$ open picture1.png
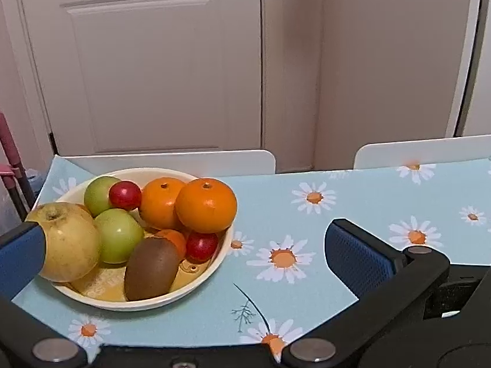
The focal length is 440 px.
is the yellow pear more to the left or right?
Left.
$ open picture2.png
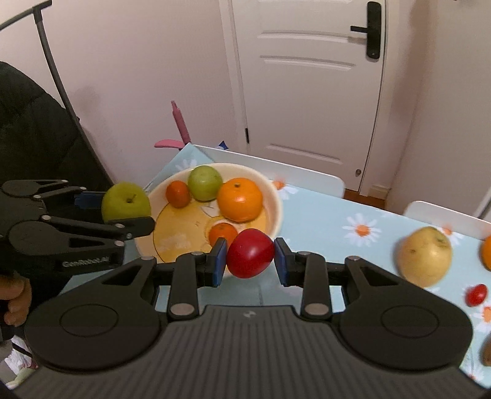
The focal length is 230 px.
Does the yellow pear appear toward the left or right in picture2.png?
Right.
